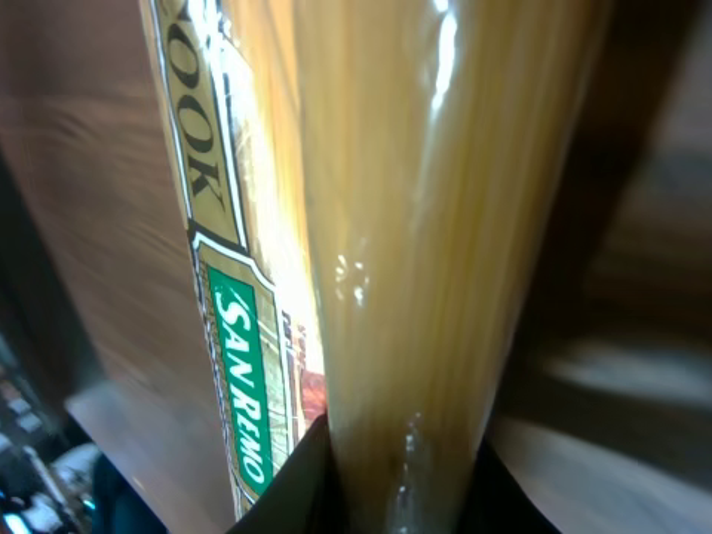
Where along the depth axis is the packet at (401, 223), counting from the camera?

5.6cm.

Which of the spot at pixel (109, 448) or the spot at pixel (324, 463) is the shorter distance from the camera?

The spot at pixel (324, 463).

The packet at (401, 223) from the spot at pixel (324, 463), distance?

4.1cm.

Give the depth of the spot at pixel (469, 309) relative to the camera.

6.0cm.

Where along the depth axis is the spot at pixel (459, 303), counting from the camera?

6.0cm.

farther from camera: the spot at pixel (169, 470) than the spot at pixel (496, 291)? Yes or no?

Yes.

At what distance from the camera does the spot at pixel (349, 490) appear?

7.6cm.

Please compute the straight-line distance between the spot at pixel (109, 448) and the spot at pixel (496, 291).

50.8cm.

